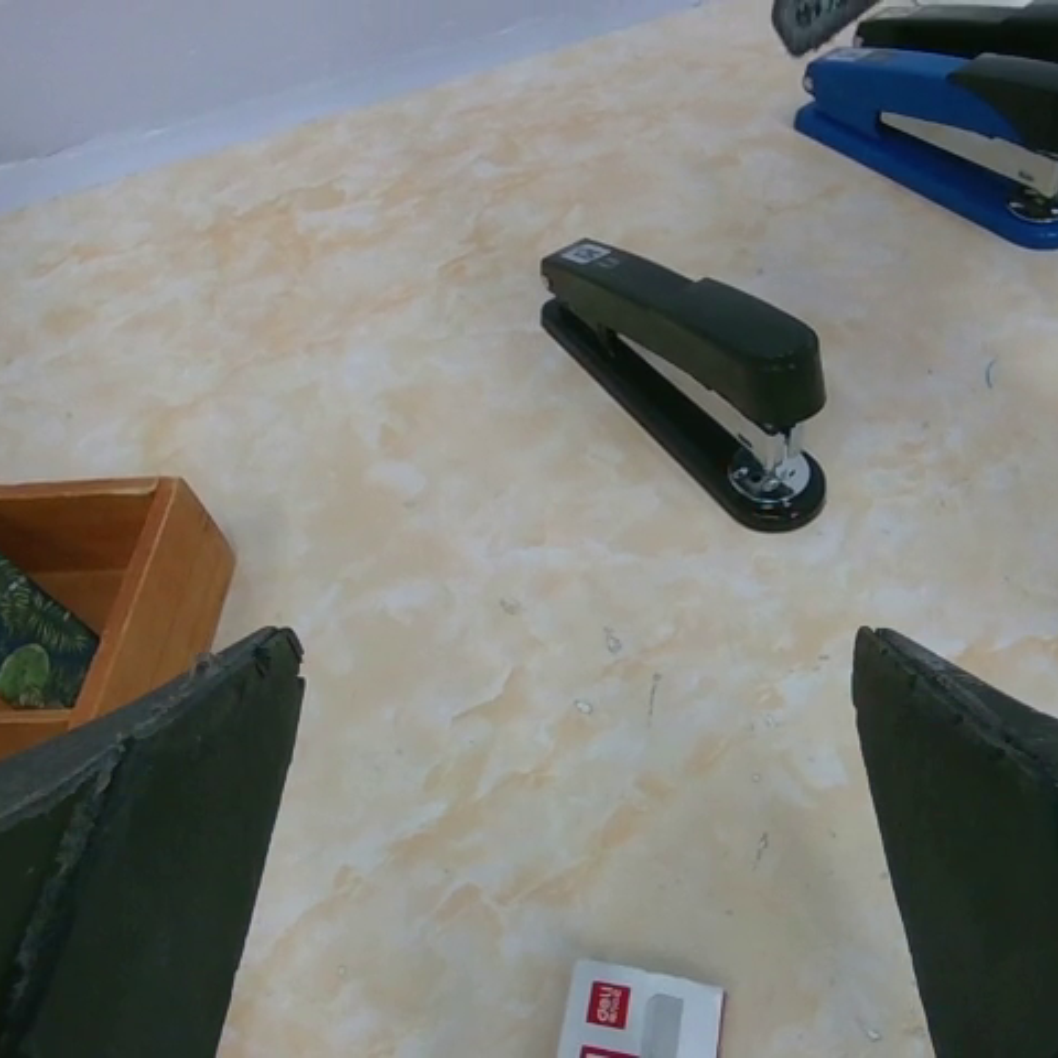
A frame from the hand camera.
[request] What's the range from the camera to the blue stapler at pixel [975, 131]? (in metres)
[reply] Its depth is about 0.405 m.
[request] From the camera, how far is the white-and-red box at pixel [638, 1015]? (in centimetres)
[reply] I'd say 23.6 cm.
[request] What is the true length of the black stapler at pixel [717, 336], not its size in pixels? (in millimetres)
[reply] 133 mm or so.
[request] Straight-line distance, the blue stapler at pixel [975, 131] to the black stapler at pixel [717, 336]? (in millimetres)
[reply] 195 mm or so.
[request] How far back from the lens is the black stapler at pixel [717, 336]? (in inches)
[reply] The black stapler at pixel [717, 336] sits about 11.9 in away.
